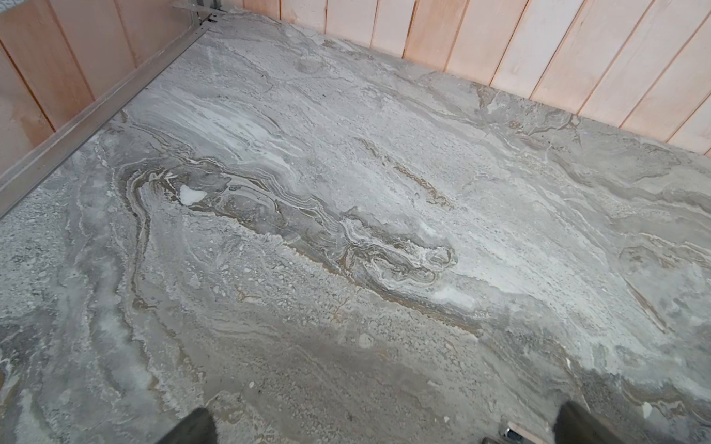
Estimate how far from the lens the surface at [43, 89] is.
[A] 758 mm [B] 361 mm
B

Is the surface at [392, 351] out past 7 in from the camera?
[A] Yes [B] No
A

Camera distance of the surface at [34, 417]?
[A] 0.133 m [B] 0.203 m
B

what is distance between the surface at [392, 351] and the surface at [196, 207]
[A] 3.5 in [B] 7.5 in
B

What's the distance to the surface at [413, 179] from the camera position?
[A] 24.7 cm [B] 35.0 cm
B

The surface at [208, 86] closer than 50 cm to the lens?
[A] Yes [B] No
A

